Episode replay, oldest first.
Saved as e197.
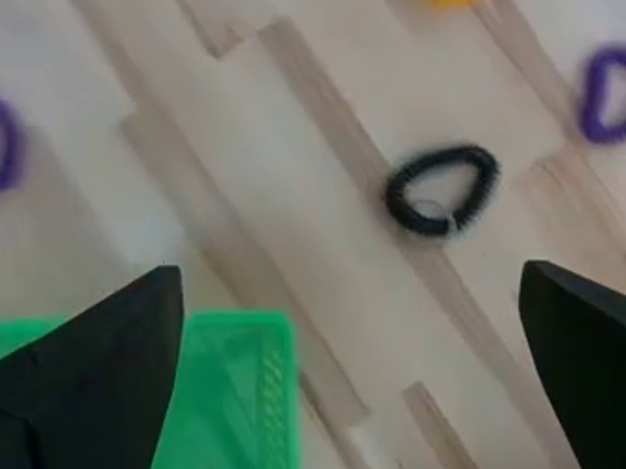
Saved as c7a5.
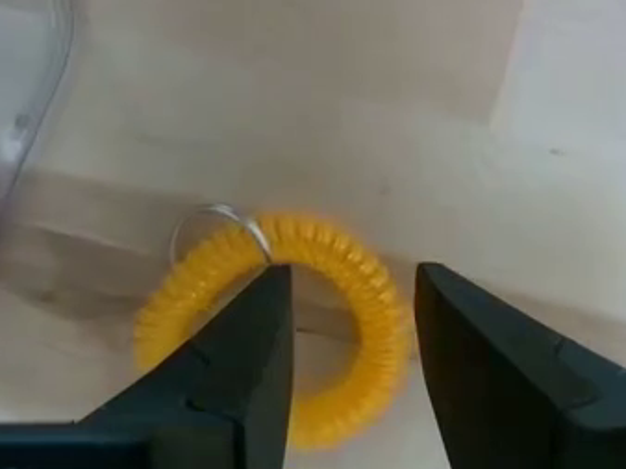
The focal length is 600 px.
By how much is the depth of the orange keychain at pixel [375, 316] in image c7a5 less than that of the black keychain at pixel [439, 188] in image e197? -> 6.7 inches
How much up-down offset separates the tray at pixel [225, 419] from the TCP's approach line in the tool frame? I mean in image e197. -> down by 5.7 inches
